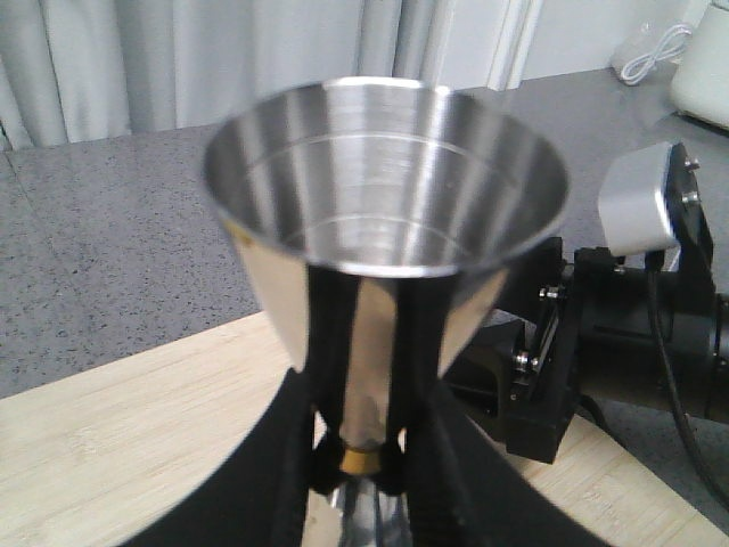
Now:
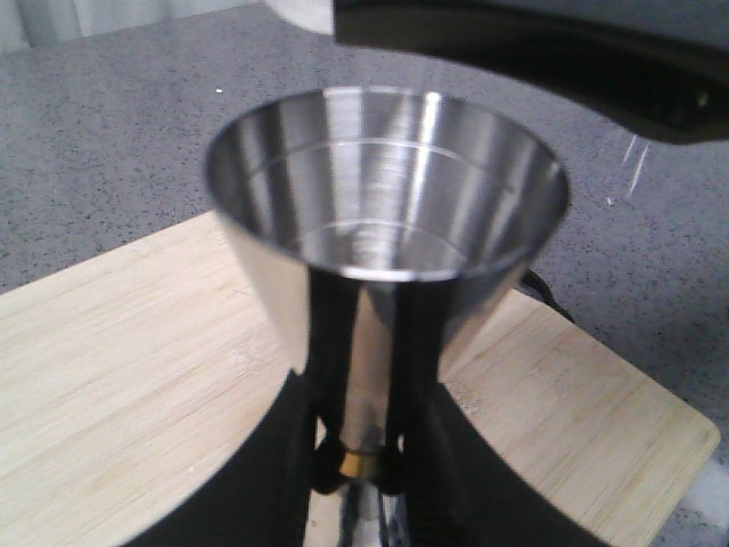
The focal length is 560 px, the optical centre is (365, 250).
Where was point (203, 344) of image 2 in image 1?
hidden
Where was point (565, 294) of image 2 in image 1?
[616, 417]
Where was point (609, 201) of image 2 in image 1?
hidden
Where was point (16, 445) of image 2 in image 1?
[112, 512]
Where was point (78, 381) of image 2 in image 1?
[168, 456]
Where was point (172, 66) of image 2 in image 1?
hidden
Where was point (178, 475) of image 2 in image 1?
out of view
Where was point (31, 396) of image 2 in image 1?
[126, 466]
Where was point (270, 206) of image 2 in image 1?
moved
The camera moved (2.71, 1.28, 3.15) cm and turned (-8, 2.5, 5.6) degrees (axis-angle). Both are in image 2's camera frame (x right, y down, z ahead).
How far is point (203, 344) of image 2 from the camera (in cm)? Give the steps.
In image 1: hidden, so can't triangulate
Depth by eye ≈ 27.0 cm
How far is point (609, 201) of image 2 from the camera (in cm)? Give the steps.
In image 1: hidden, so can't triangulate
Depth by eye ≈ 42.0 cm
